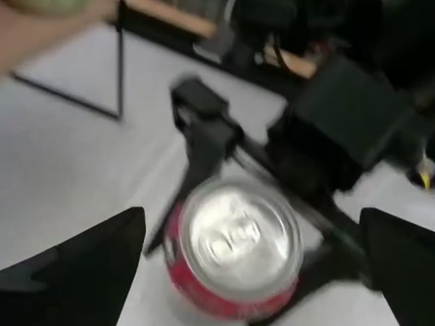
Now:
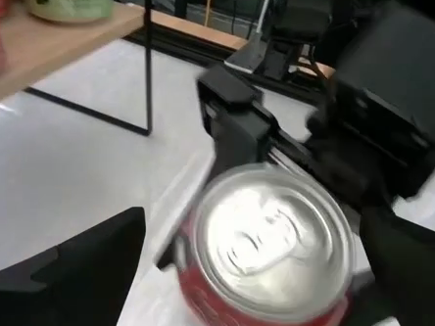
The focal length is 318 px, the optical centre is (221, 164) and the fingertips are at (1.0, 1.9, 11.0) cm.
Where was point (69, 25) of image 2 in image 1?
[42, 15]
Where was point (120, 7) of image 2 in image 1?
out of view
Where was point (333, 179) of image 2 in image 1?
[289, 179]
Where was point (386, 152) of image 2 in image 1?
[331, 160]
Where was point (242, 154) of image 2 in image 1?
[212, 156]
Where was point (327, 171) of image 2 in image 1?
[284, 173]
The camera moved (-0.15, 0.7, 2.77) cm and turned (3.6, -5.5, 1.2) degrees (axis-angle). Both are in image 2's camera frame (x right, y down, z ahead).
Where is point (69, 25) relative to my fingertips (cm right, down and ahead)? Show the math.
Match in image 1: (42, 15)
Lens distortion: small
With the camera's turn undone = (42, 15) rotated by (-3.6, 5.5, -1.2) degrees = (82, 48)
Shift in y = 48 - 25 = 23 px
Pixels from centre = 48 - 164 = -116 px
Depth = (focal length * move down - pixels from centre * move ahead) / shift = (318 * 0.7 - (-116) * 2.77) / 23 = (222.6 - (-321.32)) / 23 = 543.92 / 23 = 23.6 cm
Right of the camera ~ -11.5 cm
Down from the camera ~ -10.5 cm
Offset = (right, down, depth) - fingertips = (-11.5, -10.5, 23.6) - (1.0, 1.9, 11.0) = (-12.5, -12.4, 12.6) cm
Between the fingers? no
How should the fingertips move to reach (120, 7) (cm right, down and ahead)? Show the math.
Match in image 1: out of view, so can't triangulate
Depth by eye ~ 28.9 cm
Right of the camera ~ -9.3 cm
Down from the camera ~ -14.4 cm
Offset = (right, down, depth) - fingertips = (-9.3, -14.4, 28.9) - (1.0, 1.9, 11.0) = (-10.3, -16.3, 17.9) cm
Between the fingers? no
